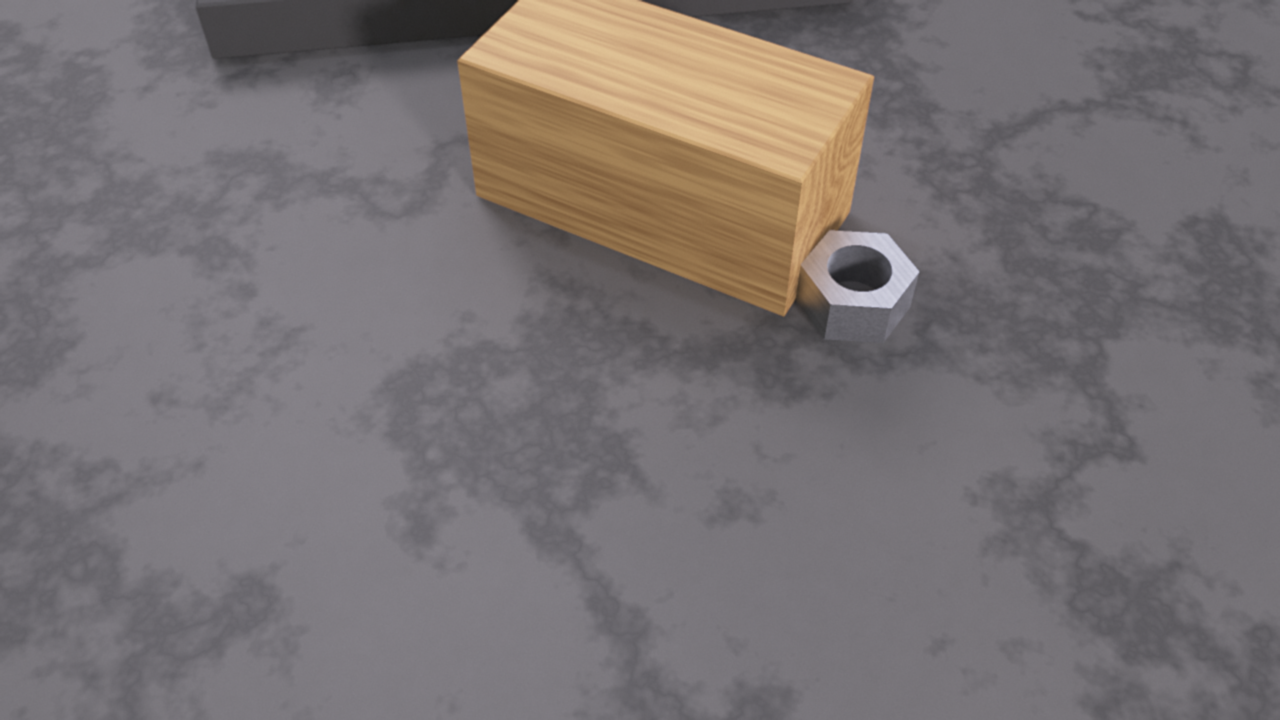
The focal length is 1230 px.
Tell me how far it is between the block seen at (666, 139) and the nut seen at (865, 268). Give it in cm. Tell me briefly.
Approximately 6.6 centimetres.

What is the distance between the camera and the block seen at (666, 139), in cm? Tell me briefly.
Approximately 29.3 centimetres.

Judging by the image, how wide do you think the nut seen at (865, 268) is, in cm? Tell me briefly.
About 2.9 centimetres.

